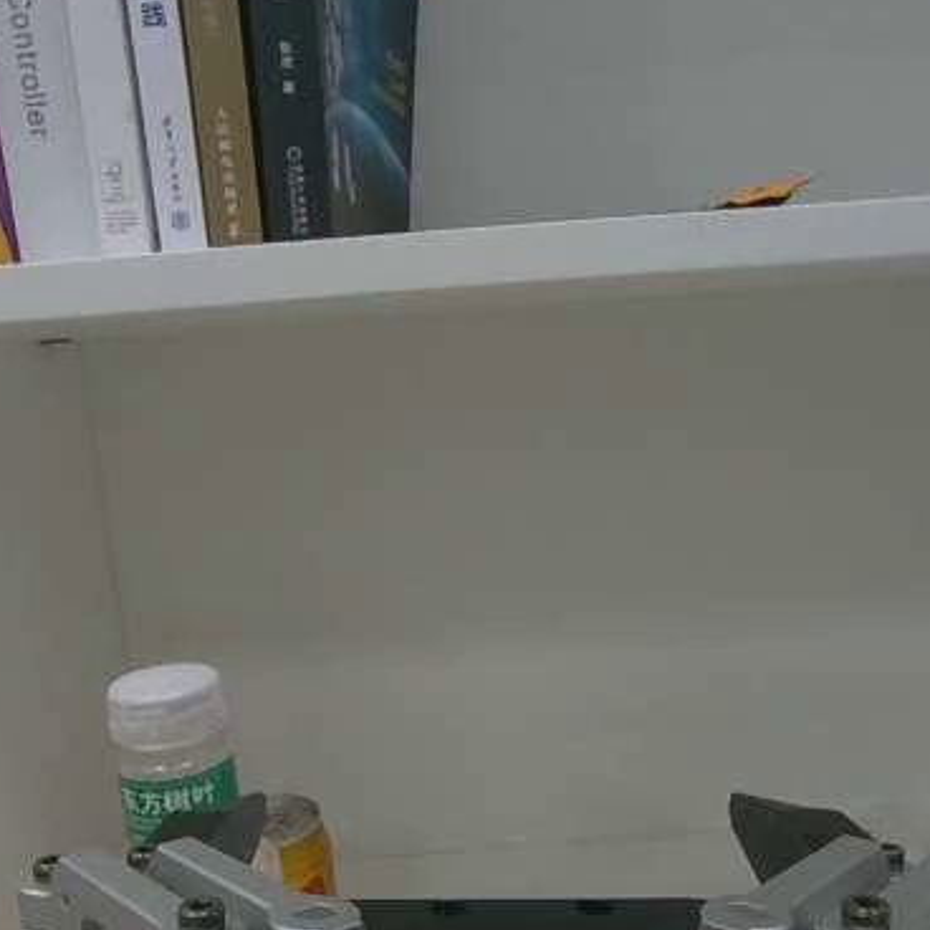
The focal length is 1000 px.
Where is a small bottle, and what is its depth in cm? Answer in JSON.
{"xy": [168, 711], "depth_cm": 33.3}
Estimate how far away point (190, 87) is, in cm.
34.9
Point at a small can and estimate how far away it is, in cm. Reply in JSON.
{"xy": [296, 847], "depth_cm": 46.1}
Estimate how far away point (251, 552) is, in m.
0.577
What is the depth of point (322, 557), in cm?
57.8
